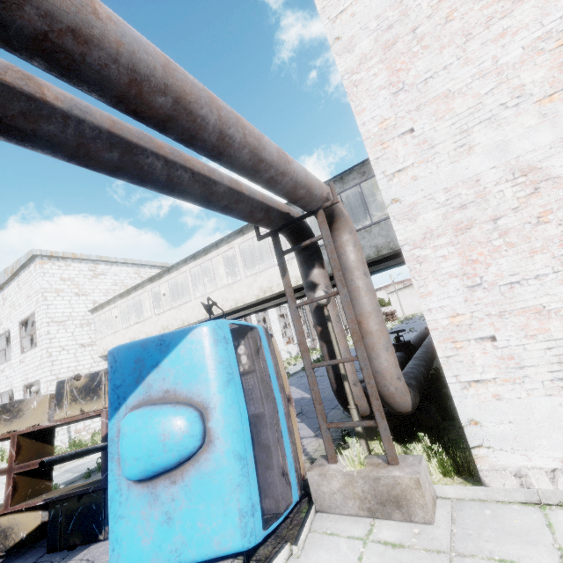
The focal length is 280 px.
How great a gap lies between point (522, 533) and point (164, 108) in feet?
18.9

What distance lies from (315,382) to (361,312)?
1.55 metres

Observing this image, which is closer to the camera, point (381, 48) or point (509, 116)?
point (509, 116)

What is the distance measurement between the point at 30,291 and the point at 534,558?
76.1ft

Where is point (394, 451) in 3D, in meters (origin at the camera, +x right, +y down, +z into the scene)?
(1.67, 2.52, 4.16)

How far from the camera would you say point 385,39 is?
4973 millimetres

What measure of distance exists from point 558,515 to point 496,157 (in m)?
4.62

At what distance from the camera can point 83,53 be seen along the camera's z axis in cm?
182

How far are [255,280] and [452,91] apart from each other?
8.41 m

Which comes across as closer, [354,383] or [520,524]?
[520,524]

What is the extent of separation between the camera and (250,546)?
3.27m

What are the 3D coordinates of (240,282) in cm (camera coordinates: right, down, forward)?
(-171, 6, 1177)

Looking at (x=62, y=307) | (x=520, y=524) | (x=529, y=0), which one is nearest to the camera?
(x=520, y=524)

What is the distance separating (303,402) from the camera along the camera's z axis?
11875mm

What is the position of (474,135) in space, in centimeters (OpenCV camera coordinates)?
(289, -218, 422)

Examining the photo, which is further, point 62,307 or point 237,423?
point 62,307

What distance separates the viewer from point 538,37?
3.87 m

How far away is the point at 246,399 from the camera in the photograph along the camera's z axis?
15.9 feet

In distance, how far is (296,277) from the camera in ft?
34.0

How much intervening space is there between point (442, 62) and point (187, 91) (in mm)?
4376

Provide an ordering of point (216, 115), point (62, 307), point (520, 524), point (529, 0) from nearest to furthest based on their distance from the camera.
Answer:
point (216, 115)
point (520, 524)
point (529, 0)
point (62, 307)

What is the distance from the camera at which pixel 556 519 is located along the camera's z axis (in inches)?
129

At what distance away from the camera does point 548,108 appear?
3.79 meters
